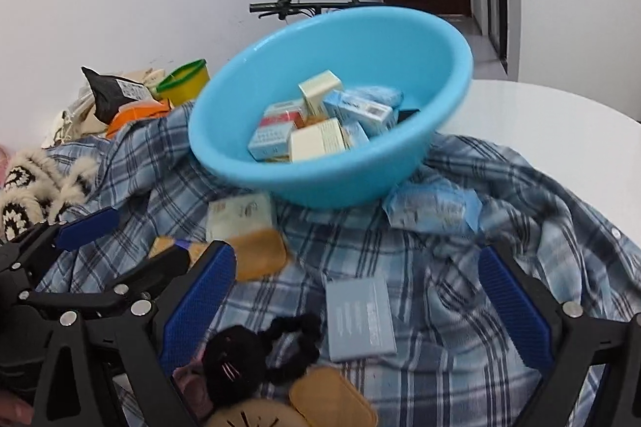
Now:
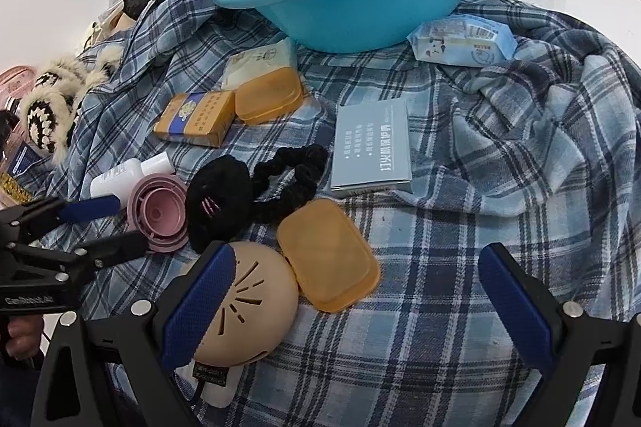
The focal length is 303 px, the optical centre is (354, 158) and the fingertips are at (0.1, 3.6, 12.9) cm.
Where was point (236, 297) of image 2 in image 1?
out of view
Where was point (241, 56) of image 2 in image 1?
[222, 206]
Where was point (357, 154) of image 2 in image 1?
[349, 331]
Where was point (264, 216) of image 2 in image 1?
[278, 378]
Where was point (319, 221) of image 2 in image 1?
[323, 382]
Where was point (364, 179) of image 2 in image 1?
[358, 352]
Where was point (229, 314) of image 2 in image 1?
out of view
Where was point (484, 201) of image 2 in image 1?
[455, 362]
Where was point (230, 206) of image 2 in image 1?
[249, 373]
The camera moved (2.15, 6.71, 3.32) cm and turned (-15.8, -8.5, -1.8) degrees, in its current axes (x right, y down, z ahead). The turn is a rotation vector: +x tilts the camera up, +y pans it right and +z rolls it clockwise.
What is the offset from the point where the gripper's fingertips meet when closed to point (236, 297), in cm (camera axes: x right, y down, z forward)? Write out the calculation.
Match in image 1: out of view, so can't triangulate
Estimated depth ~ 13.5 cm
Right of the camera ~ -6.1 cm
Down from the camera ~ 7.1 cm
From the fingertips = (right, down, depth) - fingertips = (-6.1, 7.1, 13.5) - (0.1, 3.6, 12.9) = (-6.2, 3.5, 0.6) cm
Between the fingers? no
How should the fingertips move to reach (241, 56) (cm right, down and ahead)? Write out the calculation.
Match in image 1: (222, 206)
Lens distortion: too large to triangulate
Estimated depth ~ 28.3 cm
Right of the camera ~ -11.6 cm
Down from the camera ~ -10.6 cm
From the fingertips = (right, down, depth) - fingertips = (-11.6, -10.6, 28.3) - (0.1, 3.6, 12.9) = (-11.7, -14.2, 15.4) cm
Between the fingers? no
